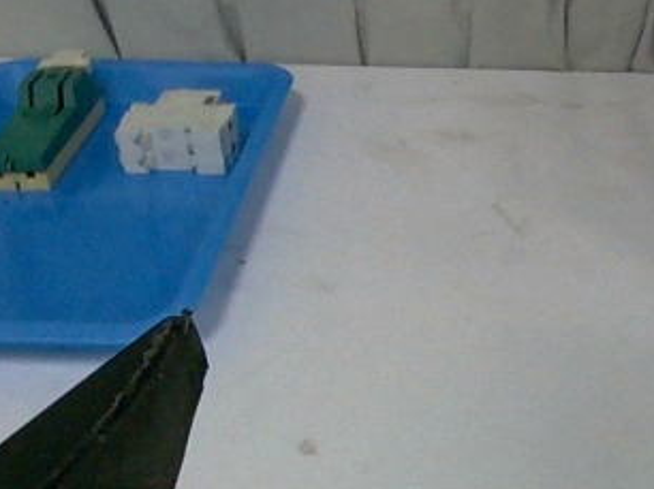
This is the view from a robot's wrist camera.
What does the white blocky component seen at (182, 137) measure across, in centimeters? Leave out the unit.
8.3
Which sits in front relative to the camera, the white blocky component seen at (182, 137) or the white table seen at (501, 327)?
white table
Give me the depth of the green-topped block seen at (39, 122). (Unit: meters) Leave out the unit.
0.610
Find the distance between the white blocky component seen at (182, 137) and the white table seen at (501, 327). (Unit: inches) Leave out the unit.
10.3
